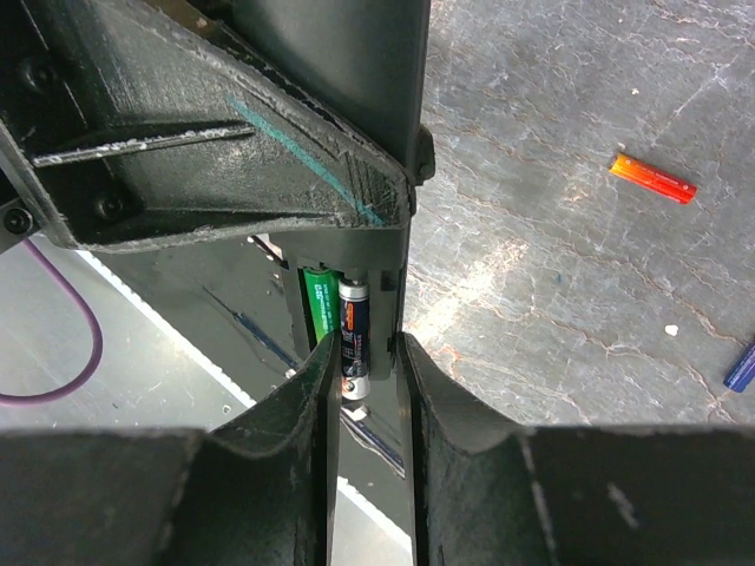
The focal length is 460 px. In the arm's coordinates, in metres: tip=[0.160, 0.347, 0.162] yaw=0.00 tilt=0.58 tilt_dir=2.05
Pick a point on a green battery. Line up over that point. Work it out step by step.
Green battery: pixel (321, 282)
Going straight down, the gripper lands at: (368, 340)
Error right in the picture ≈ -0.009 m
Error up in the picture ≈ 0.025 m
Picture right, in the arm's axes = (cos(yaw), sin(yaw)) = (cos(0.00), sin(0.00)) = (1.000, 0.000)
Picture up, in the arm's axes = (-sin(yaw), cos(yaw)) = (0.000, 1.000)
Move = error right × picture right + error up × picture up = -0.009 × (1.000, 0.000) + 0.025 × (0.000, 1.000) = (-0.009, 0.025) m
Target = tip + move = (0.160, 0.347) + (-0.009, 0.025) = (0.151, 0.372) m
Distance to move = √((-0.009)² + 0.025²) = 0.027 m
Lined up before moving (within 0.02 m)? 0.027 ≥ 0.02, so no
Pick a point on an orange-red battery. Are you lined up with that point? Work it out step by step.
Orange-red battery: pixel (625, 168)
Going straight down, the gripper lands at: (368, 340)
Error right in the picture ≈ 0.095 m
Error up in the picture ≈ 0.041 m
Picture right, in the arm's axes = (cos(yaw), sin(yaw)) = (cos(0.00), sin(0.00)) = (1.000, 0.000)
Picture up, in the arm's axes = (-sin(yaw), cos(yaw)) = (0.000, 1.000)
Move = error right × picture right + error up × picture up = 0.095 × (1.000, 0.000) + 0.041 × (0.000, 1.000) = (0.095, 0.041) m
Target = tip + move = (0.160, 0.347) + (0.095, 0.041) = (0.255, 0.388) m
Distance to move = √(0.095² + 0.041²) = 0.103 m
Lined up (within 0.02 m)? 0.103 ≥ 0.02, so no
